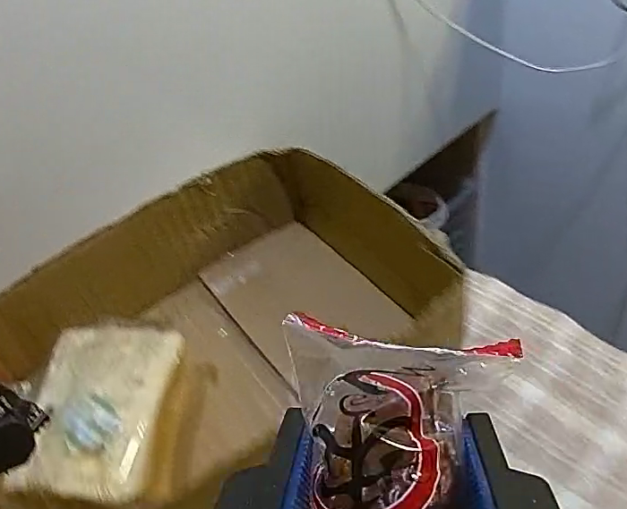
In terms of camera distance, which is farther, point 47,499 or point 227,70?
point 227,70

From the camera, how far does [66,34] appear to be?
29.3cm

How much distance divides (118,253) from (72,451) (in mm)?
127

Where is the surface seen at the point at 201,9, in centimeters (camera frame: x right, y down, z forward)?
(-8.1, -17.0, 35.2)

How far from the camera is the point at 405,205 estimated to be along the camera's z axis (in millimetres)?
745

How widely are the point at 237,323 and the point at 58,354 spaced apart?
0.10 meters

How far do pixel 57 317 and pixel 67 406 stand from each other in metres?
0.08

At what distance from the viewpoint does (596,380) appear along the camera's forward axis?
0.809 ft

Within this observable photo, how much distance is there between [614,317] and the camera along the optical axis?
2.373 ft

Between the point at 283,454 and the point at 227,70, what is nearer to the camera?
the point at 283,454

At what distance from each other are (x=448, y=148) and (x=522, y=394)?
539 millimetres

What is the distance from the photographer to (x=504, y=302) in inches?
11.57

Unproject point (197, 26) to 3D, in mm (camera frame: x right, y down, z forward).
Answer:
(-84, -159, 357)

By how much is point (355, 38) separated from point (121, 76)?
224 mm

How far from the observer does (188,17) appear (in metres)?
0.35

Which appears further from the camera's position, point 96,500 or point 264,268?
point 264,268

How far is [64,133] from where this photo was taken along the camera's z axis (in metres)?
0.32

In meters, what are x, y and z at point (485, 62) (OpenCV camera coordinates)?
(0.207, -0.241, 0.628)

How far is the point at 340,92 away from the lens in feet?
1.60

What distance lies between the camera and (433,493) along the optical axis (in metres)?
0.09

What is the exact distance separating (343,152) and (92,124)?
0.26 m

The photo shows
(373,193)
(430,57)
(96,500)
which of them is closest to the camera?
(96,500)

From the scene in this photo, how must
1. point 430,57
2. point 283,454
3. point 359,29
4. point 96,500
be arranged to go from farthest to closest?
point 430,57 > point 359,29 > point 96,500 > point 283,454
